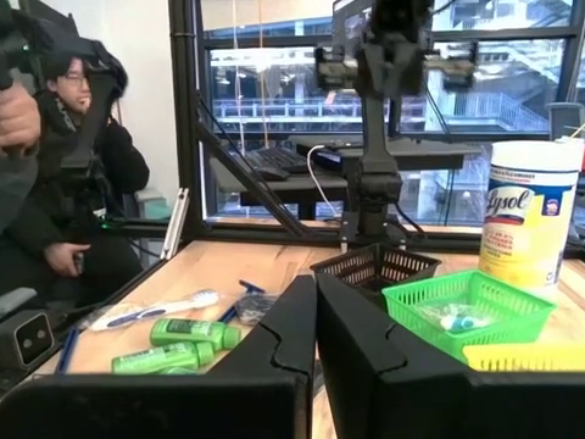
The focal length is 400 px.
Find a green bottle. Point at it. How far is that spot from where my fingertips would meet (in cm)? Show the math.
Where the fingertips would meet: pixel (320, 288), depth ≈ 10.9 cm
Green bottle: pixel (189, 355), depth ≈ 40.3 cm
Forward = object depth - fingertip depth = 40.3 - 10.9 = 29.4 cm
Right of the fingertips ≈ -10.5 cm
Down from the fingertips ≈ 11.9 cm
Straight-line distance = √(forward² + right² + down²) = √(29.4² + (-10.5)² + 11.9²) = 33.4 cm
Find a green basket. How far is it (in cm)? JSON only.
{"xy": [478, 287], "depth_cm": 51.5}
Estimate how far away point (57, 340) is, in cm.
44.4
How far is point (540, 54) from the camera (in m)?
3.306
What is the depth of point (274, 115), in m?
3.552
